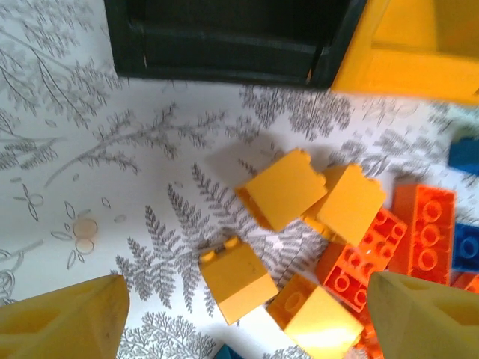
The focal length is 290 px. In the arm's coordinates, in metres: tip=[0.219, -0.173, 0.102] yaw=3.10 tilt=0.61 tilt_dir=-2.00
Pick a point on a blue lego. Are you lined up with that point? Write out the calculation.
Blue lego: at (466, 235)
Spot straight below the gripper: (212, 253)
Gap right in the picture ≈ 0.176 m
Gap up in the picture ≈ 0.005 m
Picture right, in the arm's axes = (cos(yaw), sin(yaw)) = (cos(3.10), sin(3.10)) = (-0.999, 0.042)
Picture up, in the arm's axes = (-sin(yaw), cos(yaw)) = (-0.042, -0.999)
Move = gap right * picture right + gap up * picture up = 0.176 * (-0.999, 0.042) + 0.005 * (-0.042, -0.999) = (-0.176, 0.002) m
New position = tip + move = (0.219, -0.173) + (-0.176, 0.002) = (0.043, -0.171) m
Length of the move = sqrt((-0.176)^2 + 0.002^2) = 0.176 m
Lined up (within 0.02 m)? 0.176 >= 0.02, so no
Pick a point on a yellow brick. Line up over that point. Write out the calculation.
Yellow brick: at (236, 277)
Spot straight below the gripper: (212, 253)
Gap right in the picture ≈ 0.010 m
Gap up in the picture ≈ -0.011 m
Picture right, in the arm's axes = (cos(yaw), sin(yaw)) = (cos(3.10), sin(3.10)) = (-0.999, 0.042)
Picture up, in the arm's axes = (-sin(yaw), cos(yaw)) = (-0.042, -0.999)
Move = gap right * picture right + gap up * picture up = 0.010 * (-0.999, 0.042) + (-0.011) * (-0.042, -0.999) = (-0.010, 0.011) m
New position = tip + move = (0.219, -0.173) + (-0.010, 0.011) = (0.209, -0.162) m
Length of the move = sqrt((-0.010)^2 + 0.011^2) = 0.015 m
Already lined up (within 0.02 m)? 0.015 < 0.02, so yes
